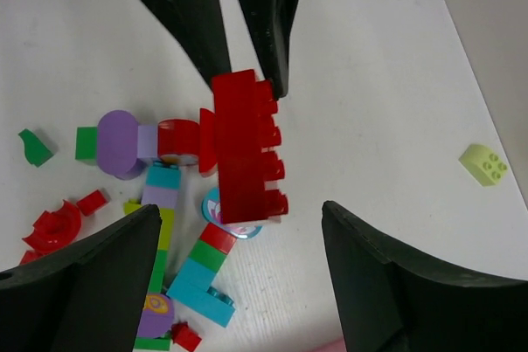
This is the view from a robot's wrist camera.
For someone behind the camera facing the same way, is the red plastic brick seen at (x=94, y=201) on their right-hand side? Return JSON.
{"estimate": "no"}
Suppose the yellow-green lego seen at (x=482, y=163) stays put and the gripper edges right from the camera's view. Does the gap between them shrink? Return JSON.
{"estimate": "yes"}
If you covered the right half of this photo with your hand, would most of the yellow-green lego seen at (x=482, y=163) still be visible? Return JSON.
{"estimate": "no"}
